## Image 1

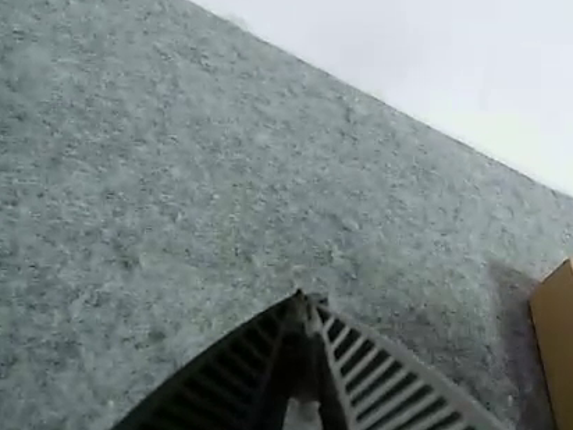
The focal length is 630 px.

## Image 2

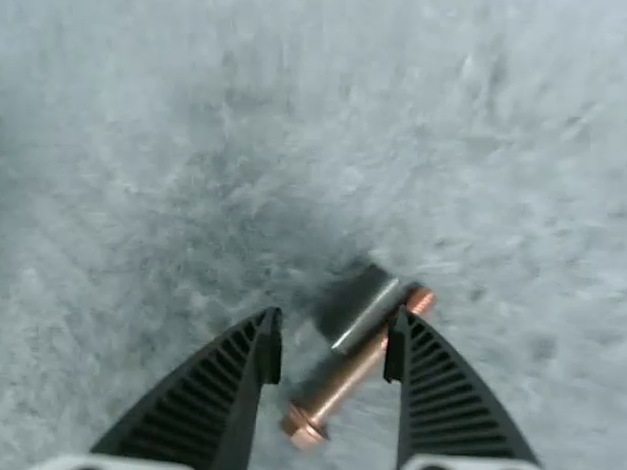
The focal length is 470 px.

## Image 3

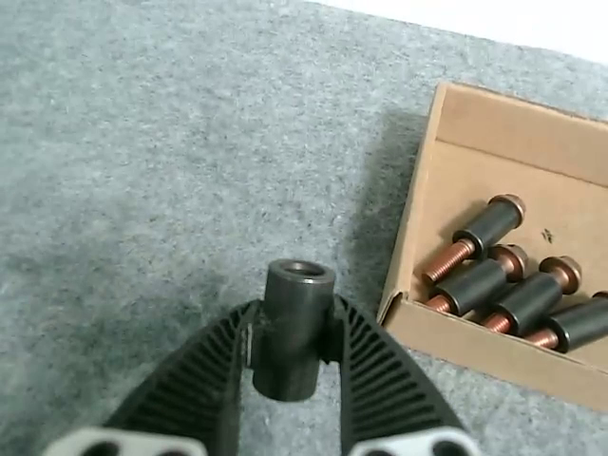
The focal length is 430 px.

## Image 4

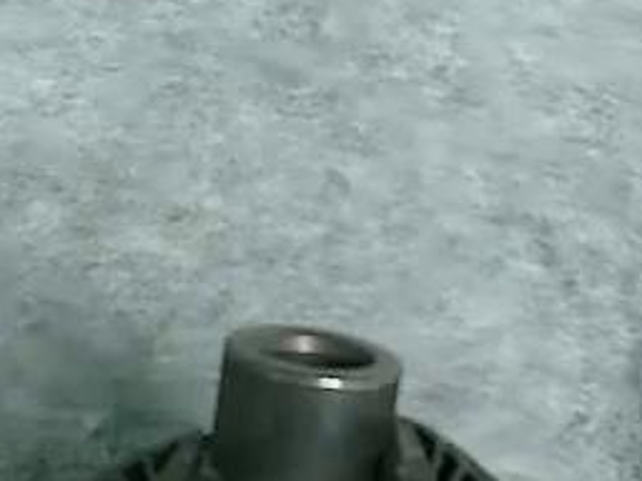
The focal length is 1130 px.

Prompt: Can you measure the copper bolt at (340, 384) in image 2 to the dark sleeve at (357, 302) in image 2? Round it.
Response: They're about 3cm apart.

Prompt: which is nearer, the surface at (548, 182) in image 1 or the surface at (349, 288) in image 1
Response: The surface at (349, 288) in image 1, it seems.

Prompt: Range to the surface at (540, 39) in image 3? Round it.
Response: The depth is 38cm.

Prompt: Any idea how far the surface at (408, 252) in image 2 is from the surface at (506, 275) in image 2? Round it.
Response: Just about 4cm.

